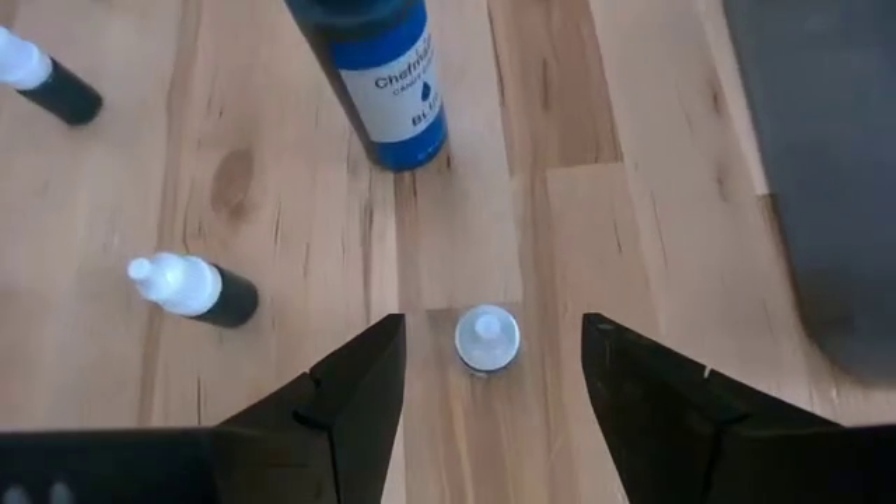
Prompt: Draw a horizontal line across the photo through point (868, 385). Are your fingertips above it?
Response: Yes.

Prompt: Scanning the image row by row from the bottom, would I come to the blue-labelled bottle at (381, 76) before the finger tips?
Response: No.

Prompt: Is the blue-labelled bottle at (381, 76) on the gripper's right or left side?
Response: Left.

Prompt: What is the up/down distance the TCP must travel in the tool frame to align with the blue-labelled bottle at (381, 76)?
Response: 5.8 centimeters up.

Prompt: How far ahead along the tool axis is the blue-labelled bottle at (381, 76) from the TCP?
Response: ~3.8 centimeters.

